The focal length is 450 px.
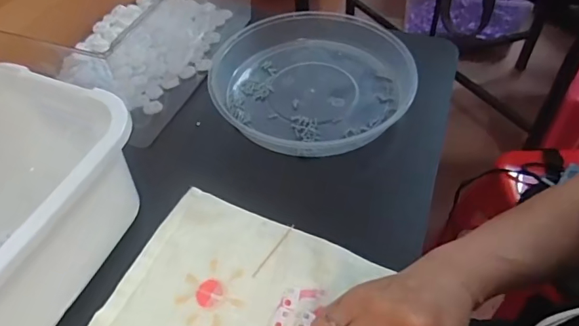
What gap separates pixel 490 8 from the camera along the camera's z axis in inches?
31.95

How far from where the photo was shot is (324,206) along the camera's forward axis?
0.49 m

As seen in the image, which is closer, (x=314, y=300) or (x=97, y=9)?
(x=314, y=300)

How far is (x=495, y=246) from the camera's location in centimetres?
37.9

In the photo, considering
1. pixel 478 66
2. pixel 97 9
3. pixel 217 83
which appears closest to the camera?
pixel 217 83

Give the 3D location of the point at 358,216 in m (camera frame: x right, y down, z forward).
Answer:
(0.075, 0.056, 0.494)

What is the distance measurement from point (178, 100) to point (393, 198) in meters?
0.28

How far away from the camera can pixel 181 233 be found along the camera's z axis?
16.57 inches

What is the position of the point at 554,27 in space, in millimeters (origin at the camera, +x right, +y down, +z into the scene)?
(978, -498, 1609)

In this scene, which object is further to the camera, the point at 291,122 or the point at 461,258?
the point at 291,122

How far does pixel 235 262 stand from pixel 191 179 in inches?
4.78

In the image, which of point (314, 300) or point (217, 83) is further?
point (217, 83)

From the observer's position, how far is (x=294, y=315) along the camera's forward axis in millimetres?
373

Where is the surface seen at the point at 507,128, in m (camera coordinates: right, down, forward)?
(0.747, -0.118, 1.524)

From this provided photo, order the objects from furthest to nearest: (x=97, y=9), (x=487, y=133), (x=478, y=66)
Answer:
(x=478, y=66) > (x=487, y=133) > (x=97, y=9)

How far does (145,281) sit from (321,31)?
0.38 metres

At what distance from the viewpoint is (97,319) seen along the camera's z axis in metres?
0.38

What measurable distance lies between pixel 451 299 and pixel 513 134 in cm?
136.5

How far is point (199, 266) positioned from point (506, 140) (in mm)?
1380

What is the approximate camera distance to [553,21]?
151.5cm

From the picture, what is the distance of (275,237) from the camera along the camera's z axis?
1.371 feet

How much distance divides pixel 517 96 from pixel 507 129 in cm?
18.5

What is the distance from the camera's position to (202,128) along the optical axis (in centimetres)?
52.2
